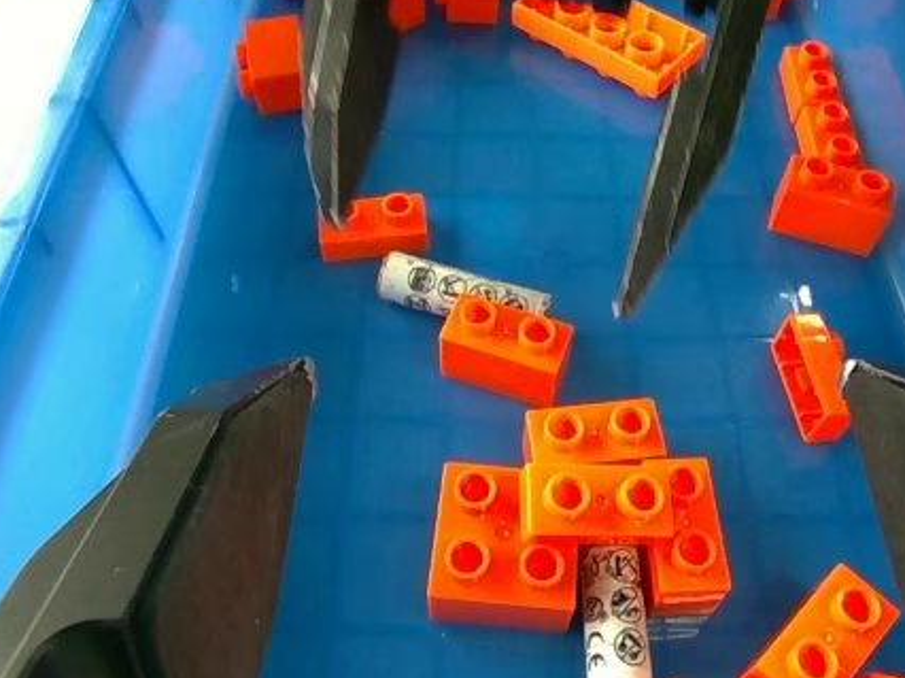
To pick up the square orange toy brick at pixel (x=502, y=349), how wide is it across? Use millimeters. 22 mm
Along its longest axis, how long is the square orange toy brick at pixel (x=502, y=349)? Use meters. 0.03 m
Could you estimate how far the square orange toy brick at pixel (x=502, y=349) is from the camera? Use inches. 8 in
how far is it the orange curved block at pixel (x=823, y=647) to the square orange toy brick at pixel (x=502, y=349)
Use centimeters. 9 cm
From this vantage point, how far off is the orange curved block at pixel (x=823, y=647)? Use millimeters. 161 mm
